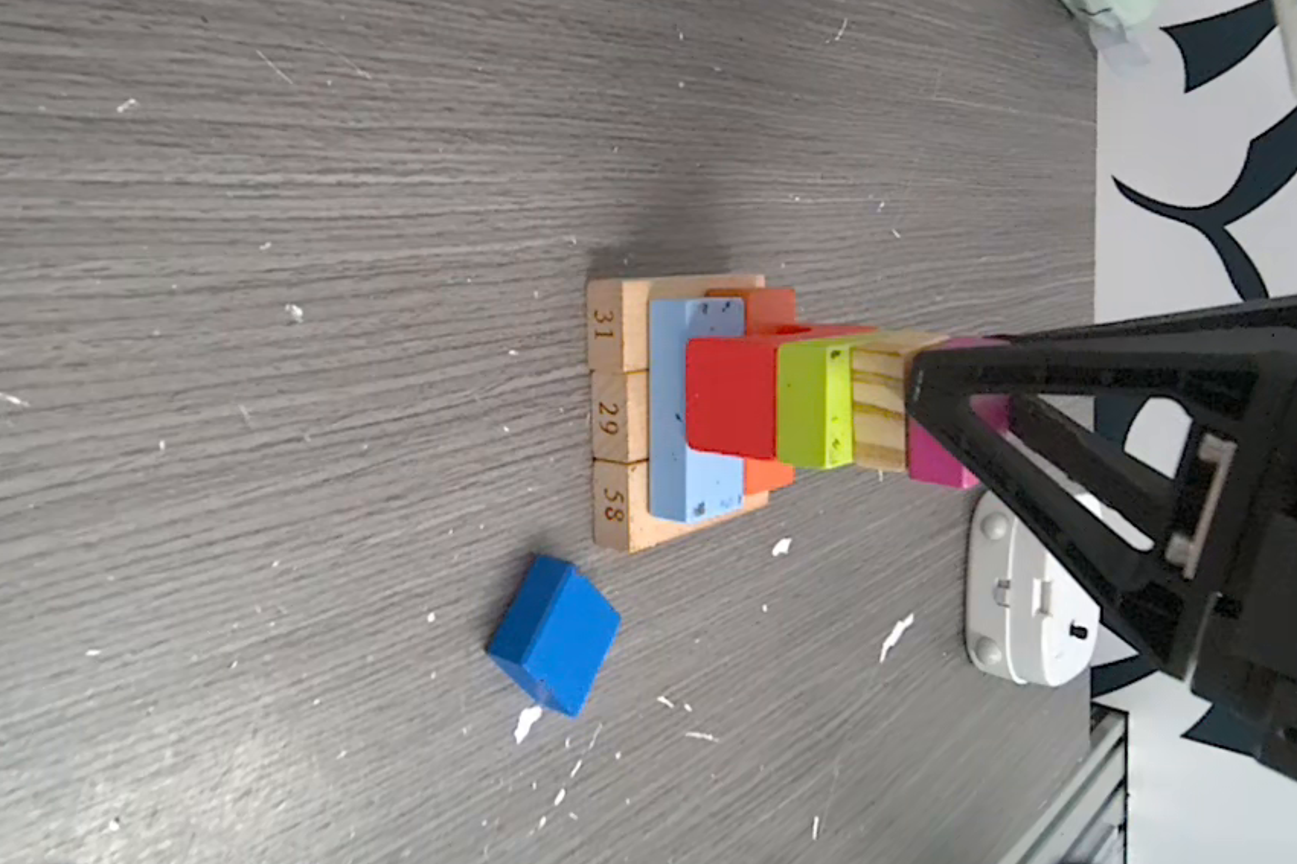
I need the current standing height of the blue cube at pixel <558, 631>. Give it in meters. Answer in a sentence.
The blue cube at pixel <558, 631> rises 0.015 m from the table.
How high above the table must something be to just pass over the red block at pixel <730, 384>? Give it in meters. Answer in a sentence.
Measured up from the table, the highest point of the red block at pixel <730, 384> is at 0.052 m.
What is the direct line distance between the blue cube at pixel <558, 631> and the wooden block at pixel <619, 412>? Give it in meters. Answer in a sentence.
Taking depth into account, the blue cube at pixel <558, 631> and the wooden block at pixel <619, 412> are 0.060 m apart.
